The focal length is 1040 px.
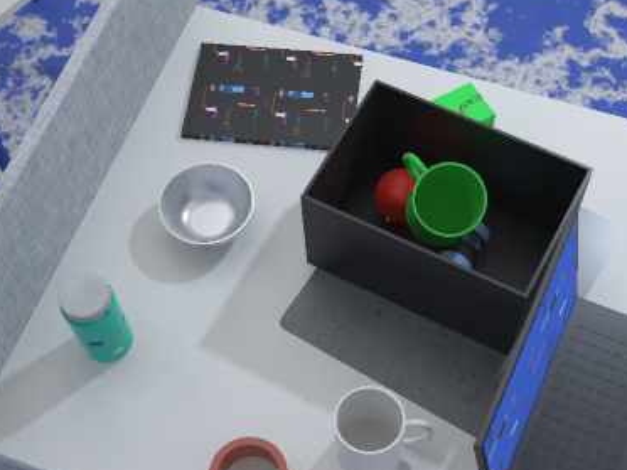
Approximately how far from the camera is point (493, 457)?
114.4cm

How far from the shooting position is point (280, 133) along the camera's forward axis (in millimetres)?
1520

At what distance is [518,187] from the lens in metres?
1.383

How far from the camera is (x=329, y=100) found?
5.072 ft

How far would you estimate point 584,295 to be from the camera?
1380 mm

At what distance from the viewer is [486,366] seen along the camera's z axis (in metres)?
1.335

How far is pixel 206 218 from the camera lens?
57.54 inches
